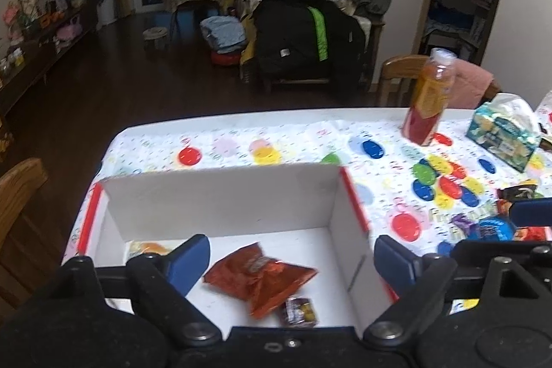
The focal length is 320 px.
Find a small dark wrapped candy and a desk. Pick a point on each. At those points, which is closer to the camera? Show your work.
Small dark wrapped candy: pixel (299, 312), depth ≈ 29.7 cm
Desk: pixel (301, 139), depth ≈ 55.9 cm
Comparison: 29.7 < 55.9
Closer to the camera: small dark wrapped candy
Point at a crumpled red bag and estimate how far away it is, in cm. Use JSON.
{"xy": [258, 274], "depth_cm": 29.1}
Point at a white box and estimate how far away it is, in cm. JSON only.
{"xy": [224, 208], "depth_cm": 36.0}
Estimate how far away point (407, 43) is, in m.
2.16
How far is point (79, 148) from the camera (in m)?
1.58
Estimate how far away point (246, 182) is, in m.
0.34
